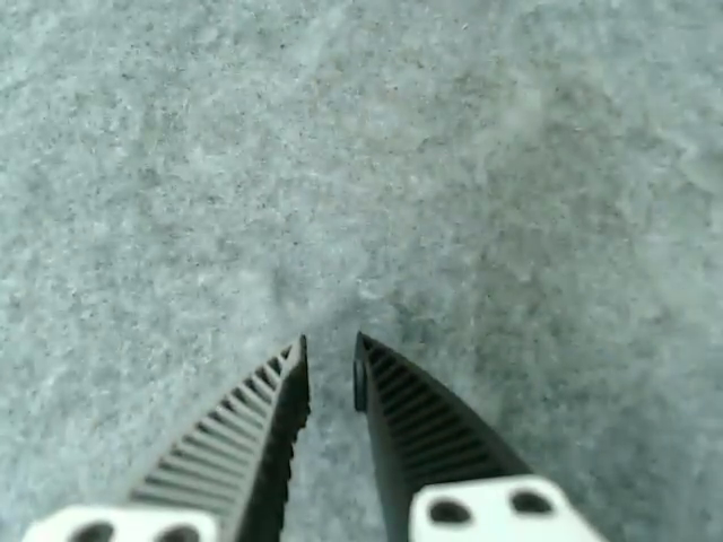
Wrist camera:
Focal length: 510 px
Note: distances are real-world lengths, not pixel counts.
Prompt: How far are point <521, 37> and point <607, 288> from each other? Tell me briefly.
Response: Around 8 cm.

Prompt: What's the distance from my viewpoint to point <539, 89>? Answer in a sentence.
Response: It's roughly 16 cm from the lens.

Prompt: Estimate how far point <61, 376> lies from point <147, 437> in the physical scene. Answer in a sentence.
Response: They're about 3 cm apart.

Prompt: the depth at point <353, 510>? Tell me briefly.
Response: Roughly 14 cm.

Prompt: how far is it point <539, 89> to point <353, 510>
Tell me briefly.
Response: Approximately 14 cm.

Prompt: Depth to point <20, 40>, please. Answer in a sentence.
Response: It's 17 cm away.

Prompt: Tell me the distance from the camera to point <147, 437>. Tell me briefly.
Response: About 15 cm.

